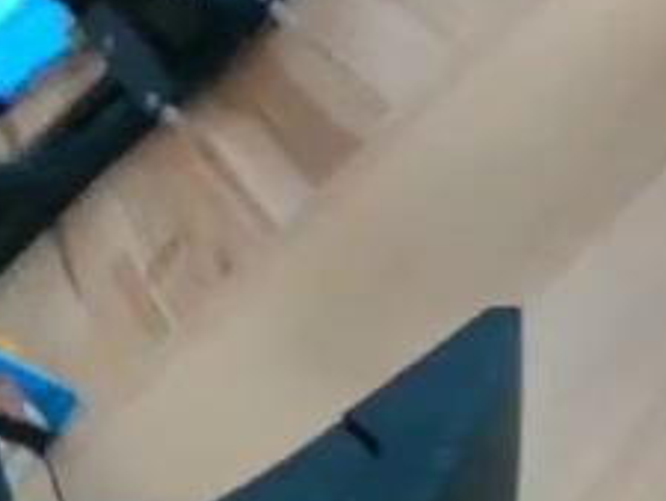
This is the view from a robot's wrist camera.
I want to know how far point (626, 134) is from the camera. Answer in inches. 11.7 in
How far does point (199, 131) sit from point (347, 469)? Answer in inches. 25.3 in
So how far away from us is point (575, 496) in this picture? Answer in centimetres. 25.3 cm
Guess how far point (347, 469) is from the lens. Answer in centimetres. 6.7 cm
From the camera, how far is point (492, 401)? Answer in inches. 3.1 in
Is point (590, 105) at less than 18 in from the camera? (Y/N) Y
